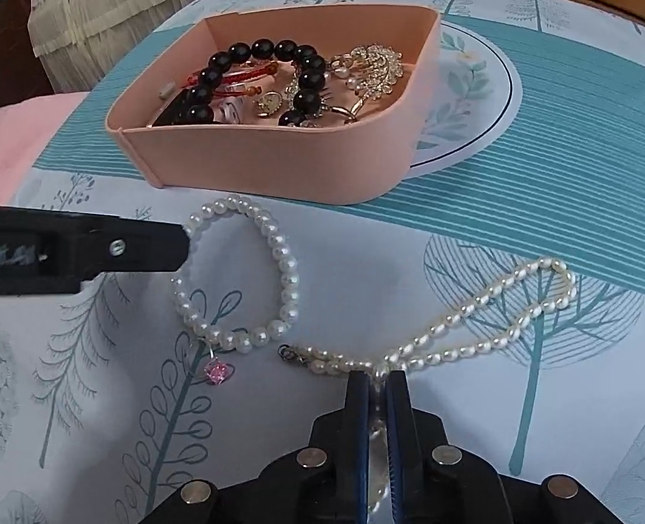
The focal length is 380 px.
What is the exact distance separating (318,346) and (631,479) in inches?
5.33

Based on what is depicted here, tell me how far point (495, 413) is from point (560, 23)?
1.098 ft

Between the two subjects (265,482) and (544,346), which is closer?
(265,482)

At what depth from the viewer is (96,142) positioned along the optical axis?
272 millimetres

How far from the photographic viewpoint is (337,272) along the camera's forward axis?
15.4 cm

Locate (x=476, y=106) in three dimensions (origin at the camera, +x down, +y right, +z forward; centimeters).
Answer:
(-9.2, 8.5, 18.9)

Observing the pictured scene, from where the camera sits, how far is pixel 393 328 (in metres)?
0.14

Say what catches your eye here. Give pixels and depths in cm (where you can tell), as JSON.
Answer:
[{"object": "round pearl bracelet", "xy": [235, 276]}, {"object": "small pink charm", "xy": [217, 374], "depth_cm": 14.3}, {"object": "desk", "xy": [630, 216], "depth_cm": 13.5}, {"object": "rice-pearl strand", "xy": [484, 307]}]

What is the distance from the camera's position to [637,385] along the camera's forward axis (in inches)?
3.94

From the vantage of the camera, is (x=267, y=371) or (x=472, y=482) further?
(x=267, y=371)

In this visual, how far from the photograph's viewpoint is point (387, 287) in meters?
0.15

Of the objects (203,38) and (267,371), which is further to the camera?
(203,38)

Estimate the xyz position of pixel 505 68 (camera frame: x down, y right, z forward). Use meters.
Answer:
(-0.134, 0.117, 0.205)

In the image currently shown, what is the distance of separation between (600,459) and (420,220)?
12.4cm

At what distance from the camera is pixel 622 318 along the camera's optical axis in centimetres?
11.4

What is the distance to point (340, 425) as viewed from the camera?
0.283 feet

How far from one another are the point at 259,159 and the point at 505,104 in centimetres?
14.3

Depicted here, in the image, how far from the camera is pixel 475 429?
111 mm
